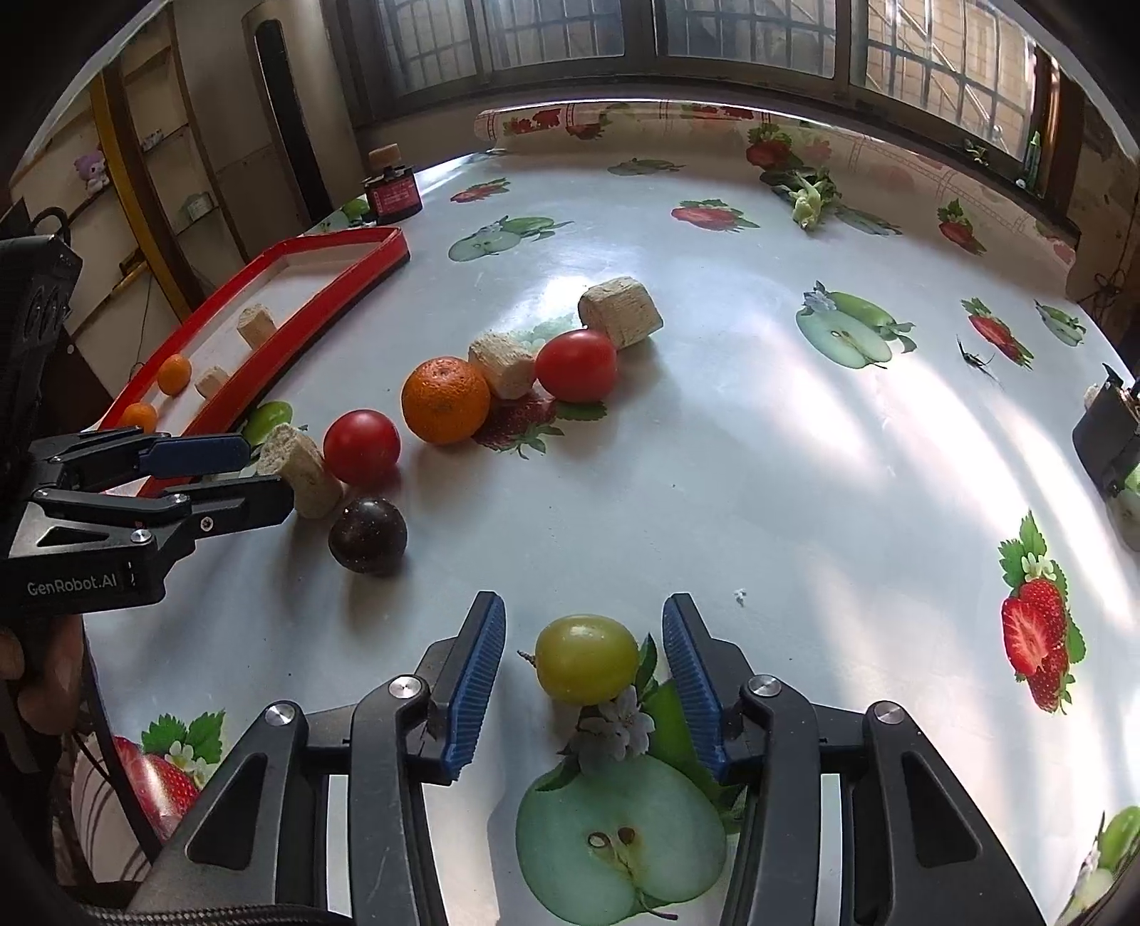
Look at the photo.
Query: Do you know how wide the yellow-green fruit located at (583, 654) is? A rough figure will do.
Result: 3 cm.
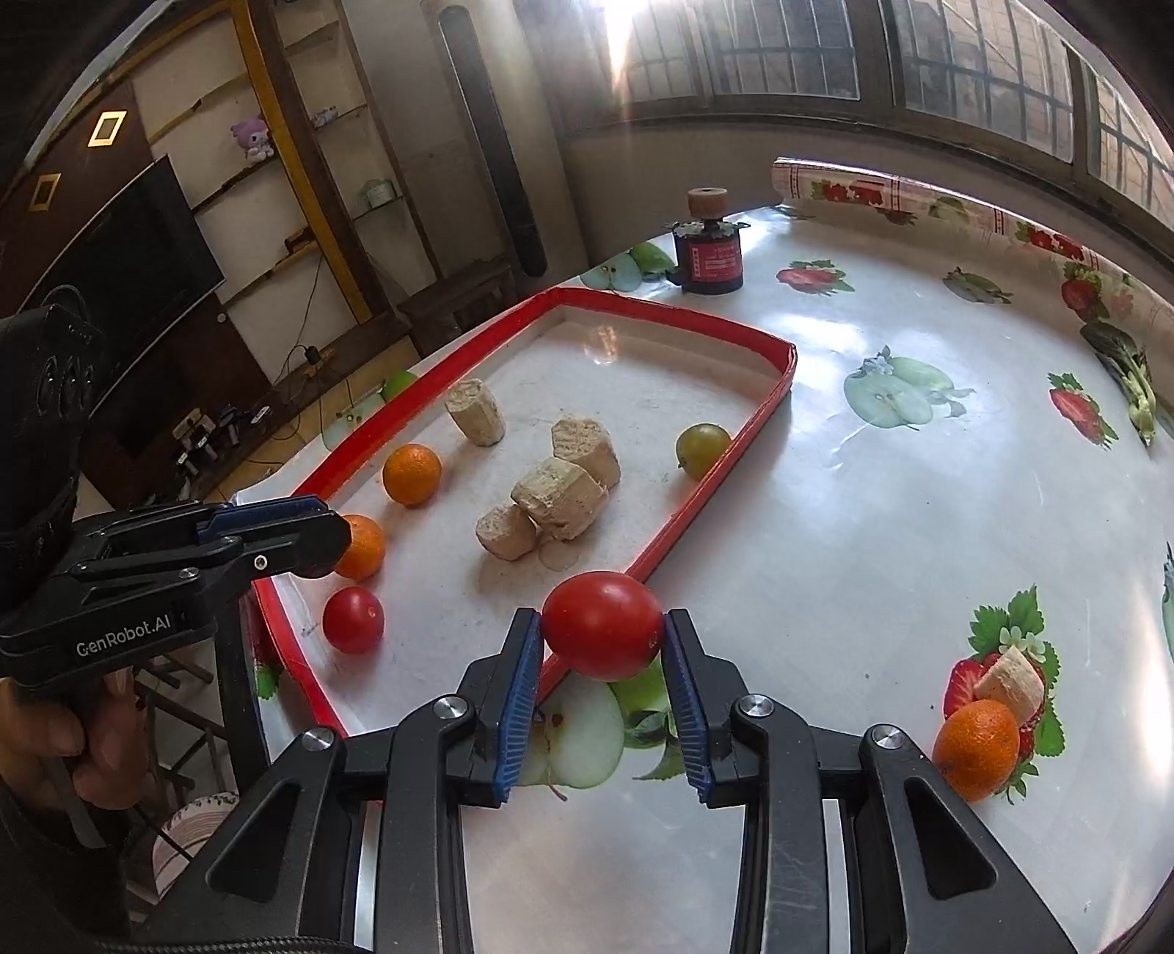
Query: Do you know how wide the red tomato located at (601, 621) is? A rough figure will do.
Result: 3 cm.
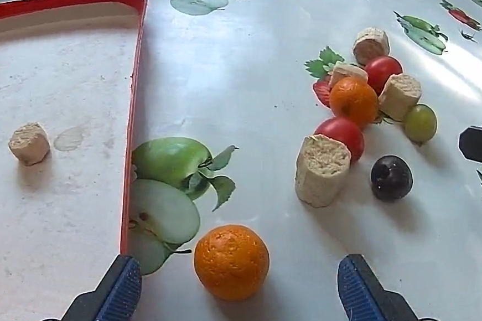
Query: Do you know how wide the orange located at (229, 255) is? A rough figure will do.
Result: 3 cm.
